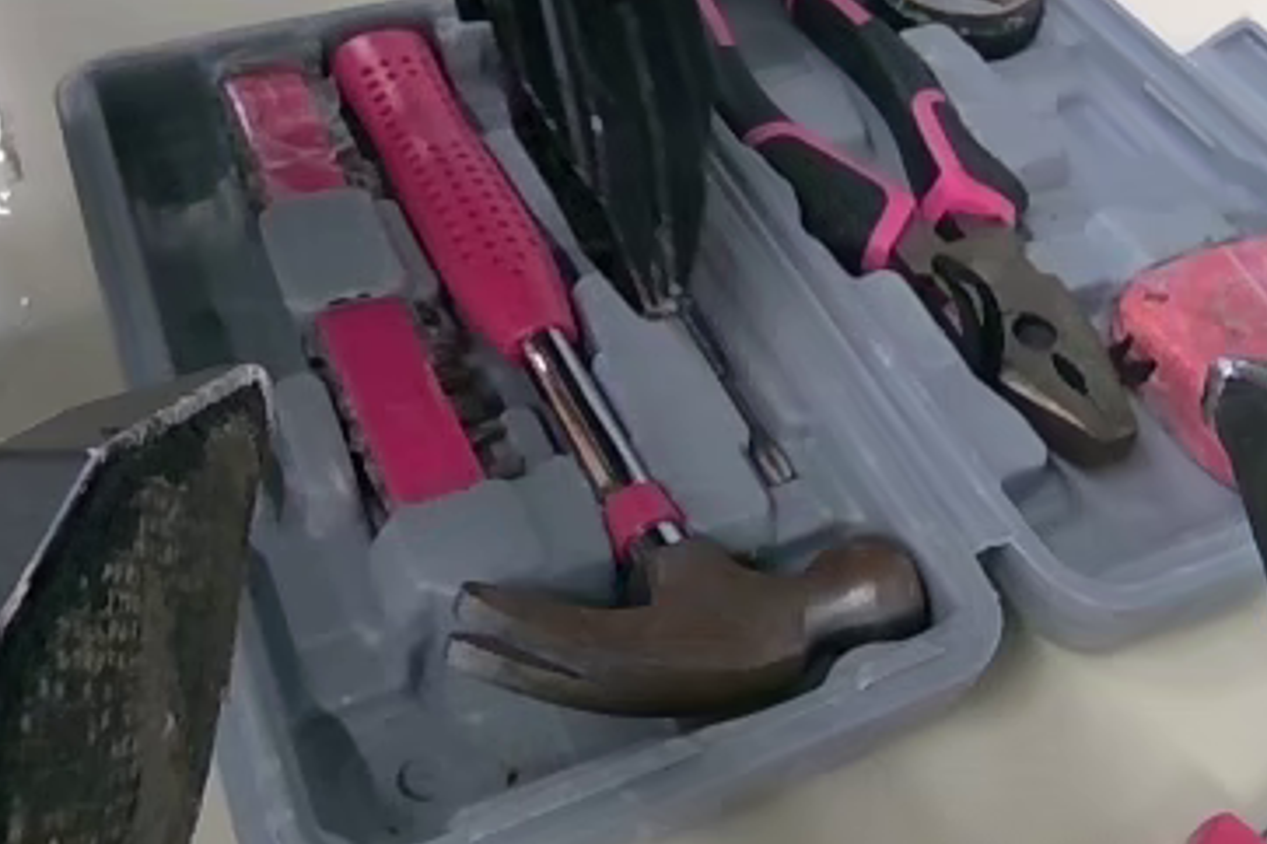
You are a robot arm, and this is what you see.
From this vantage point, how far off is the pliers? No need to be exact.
Approx. 257 mm.

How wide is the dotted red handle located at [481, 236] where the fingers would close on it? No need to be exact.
Approx. 21 mm.

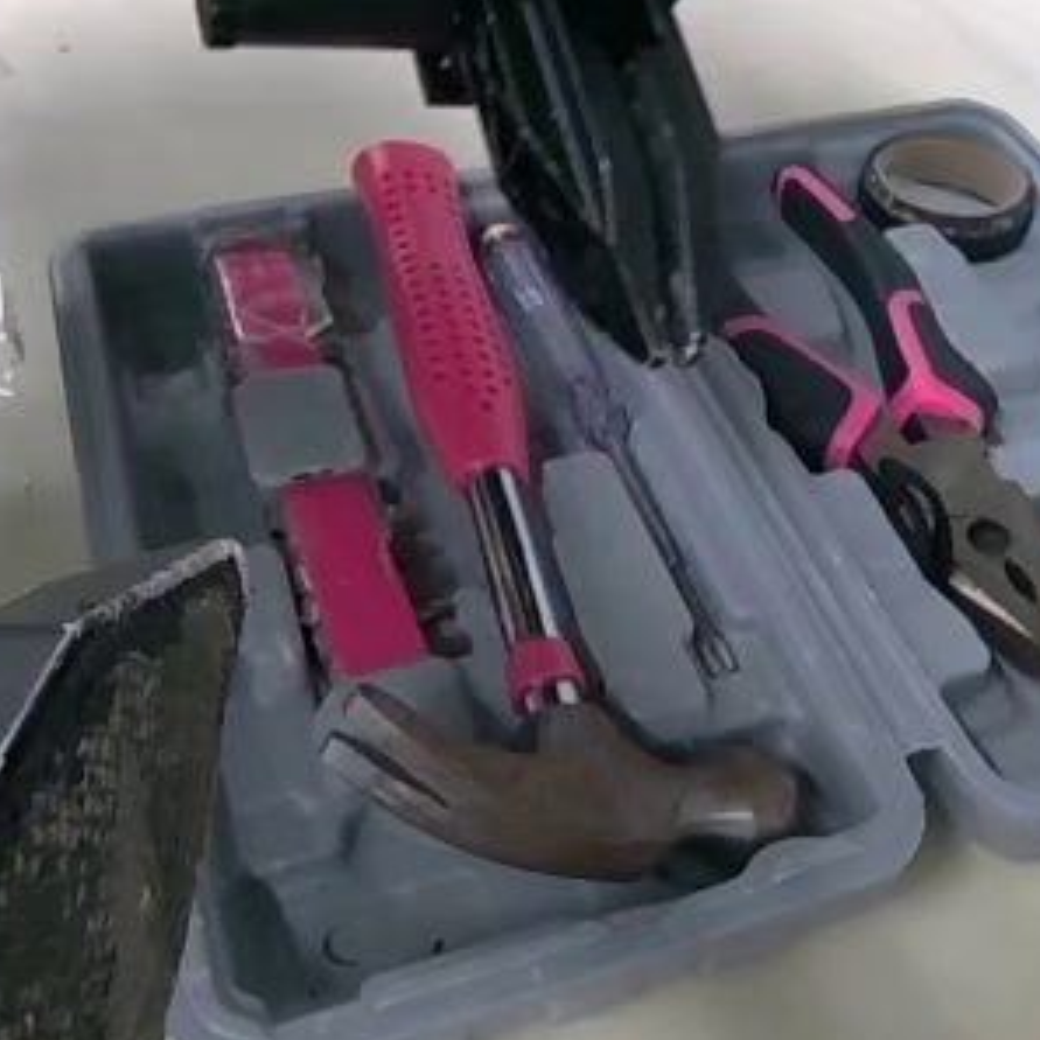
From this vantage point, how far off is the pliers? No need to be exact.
Approx. 282 mm.

